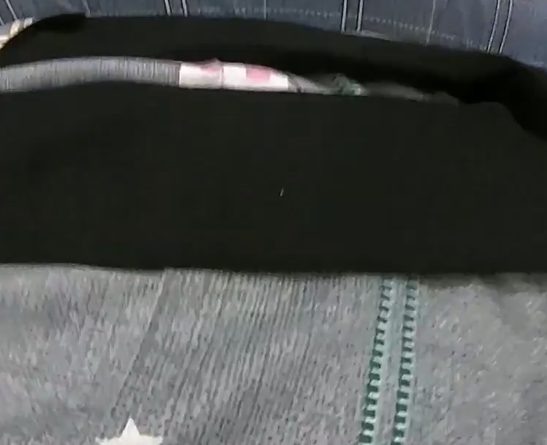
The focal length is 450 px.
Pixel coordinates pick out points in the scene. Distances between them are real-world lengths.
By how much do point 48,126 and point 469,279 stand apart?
0.18m

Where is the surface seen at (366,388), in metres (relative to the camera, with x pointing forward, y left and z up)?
(0.127, -0.029, -0.048)

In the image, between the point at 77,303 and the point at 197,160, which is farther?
the point at 197,160

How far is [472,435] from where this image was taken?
0.12m

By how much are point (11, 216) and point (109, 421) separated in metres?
0.09

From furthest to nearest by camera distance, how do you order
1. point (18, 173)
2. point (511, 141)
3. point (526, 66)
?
point (526, 66) > point (511, 141) > point (18, 173)

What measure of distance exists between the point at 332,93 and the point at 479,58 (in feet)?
0.36

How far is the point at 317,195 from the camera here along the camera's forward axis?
0.17 m

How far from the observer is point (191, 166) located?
0.17 m

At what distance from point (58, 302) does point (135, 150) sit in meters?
0.07

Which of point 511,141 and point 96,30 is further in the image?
point 96,30

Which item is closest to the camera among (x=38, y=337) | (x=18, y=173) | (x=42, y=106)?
(x=38, y=337)

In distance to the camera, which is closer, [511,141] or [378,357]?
[378,357]

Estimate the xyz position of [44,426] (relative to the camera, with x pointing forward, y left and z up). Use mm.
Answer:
(102, 62, -53)

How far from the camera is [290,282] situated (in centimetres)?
14.7

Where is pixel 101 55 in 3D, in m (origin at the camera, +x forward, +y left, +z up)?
(0.244, 0.096, 0.105)

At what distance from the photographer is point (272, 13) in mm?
378

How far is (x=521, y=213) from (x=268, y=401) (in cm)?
14.1

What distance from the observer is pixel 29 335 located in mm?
118

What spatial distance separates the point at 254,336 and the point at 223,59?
0.592 ft

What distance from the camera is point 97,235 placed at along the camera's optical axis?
145mm

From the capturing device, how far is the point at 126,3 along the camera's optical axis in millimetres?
352

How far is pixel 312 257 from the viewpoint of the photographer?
153 mm
